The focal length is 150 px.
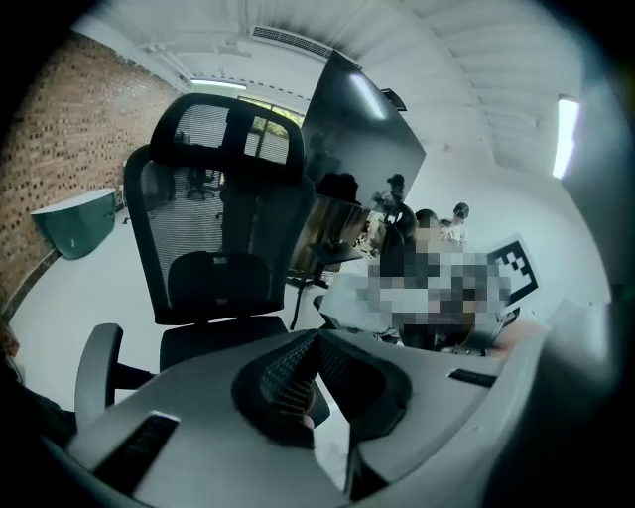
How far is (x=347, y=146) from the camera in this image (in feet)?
2.325

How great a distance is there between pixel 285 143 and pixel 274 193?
126 millimetres

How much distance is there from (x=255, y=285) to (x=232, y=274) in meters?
0.085

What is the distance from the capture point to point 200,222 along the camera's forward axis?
11.52 inches

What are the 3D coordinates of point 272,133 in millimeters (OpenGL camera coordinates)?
(-104, 268, -277)

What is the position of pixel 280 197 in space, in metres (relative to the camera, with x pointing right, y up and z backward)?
(-0.100, 0.142, -0.371)

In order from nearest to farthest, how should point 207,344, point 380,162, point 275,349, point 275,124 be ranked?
point 275,349 < point 275,124 < point 207,344 < point 380,162

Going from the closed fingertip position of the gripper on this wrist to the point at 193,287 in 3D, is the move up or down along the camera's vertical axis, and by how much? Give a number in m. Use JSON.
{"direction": "down", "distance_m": 0.042}

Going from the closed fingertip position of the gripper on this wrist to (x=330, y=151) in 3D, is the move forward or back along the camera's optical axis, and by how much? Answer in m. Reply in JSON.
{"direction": "forward", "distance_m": 0.585}

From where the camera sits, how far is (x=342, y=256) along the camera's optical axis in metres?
1.069

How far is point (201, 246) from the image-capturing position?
1.034 ft

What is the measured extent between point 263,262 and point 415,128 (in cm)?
313.5

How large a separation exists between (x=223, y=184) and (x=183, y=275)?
255 millimetres

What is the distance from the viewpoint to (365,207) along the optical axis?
102.7cm

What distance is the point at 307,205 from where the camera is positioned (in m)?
0.430

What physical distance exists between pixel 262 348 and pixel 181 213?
0.359 metres

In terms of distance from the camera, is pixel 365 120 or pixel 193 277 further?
pixel 365 120

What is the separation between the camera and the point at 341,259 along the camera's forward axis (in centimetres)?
104.2

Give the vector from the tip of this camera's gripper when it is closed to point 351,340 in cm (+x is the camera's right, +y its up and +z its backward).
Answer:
(1.3, -0.3, 2.4)

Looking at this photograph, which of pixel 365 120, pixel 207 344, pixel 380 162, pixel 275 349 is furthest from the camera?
pixel 380 162

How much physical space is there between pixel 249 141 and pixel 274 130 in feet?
0.200

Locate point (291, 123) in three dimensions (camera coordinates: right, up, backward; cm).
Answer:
(-6.4, 29.9, -28.1)

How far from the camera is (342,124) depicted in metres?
0.625

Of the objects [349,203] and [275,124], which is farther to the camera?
[349,203]

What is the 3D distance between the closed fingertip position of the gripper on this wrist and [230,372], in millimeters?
76

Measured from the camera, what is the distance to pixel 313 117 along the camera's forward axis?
1.851ft
